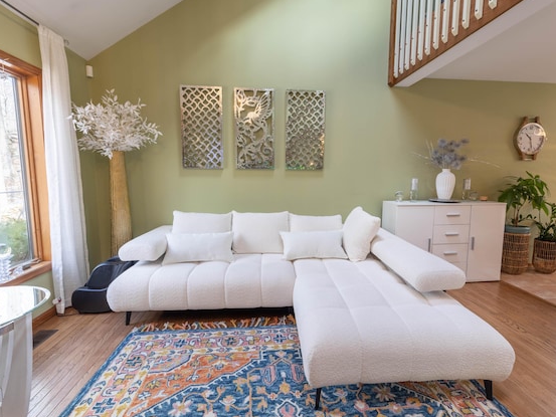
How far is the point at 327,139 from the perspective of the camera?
3171 mm

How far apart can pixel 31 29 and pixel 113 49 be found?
30.2 inches

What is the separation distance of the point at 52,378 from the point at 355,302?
1.85 m

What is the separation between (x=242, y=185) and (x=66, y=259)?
173cm

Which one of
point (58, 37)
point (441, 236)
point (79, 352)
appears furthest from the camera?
point (441, 236)

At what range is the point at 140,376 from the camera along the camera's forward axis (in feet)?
5.63

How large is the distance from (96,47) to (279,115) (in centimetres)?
193

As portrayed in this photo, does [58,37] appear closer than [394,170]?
Yes

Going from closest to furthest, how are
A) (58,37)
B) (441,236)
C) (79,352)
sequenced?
(79,352), (58,37), (441,236)

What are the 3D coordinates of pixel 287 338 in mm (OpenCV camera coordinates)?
(72, 947, 2054)

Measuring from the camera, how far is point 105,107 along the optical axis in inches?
121

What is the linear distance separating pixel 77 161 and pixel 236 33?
2024 millimetres

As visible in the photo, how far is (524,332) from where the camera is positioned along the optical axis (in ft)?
6.80

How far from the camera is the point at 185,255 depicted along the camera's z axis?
97.3 inches

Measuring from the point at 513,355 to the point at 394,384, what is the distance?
63 cm

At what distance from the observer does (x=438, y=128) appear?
10.6 ft

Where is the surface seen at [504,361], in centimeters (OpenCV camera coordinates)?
(112, 76, 133)

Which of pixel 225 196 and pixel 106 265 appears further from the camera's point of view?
pixel 225 196

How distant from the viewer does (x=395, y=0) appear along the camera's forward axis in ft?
9.74

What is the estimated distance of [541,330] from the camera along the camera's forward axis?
2097 millimetres

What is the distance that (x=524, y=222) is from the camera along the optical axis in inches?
137

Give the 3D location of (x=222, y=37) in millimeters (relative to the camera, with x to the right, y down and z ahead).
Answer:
(-577, -1815, 3027)
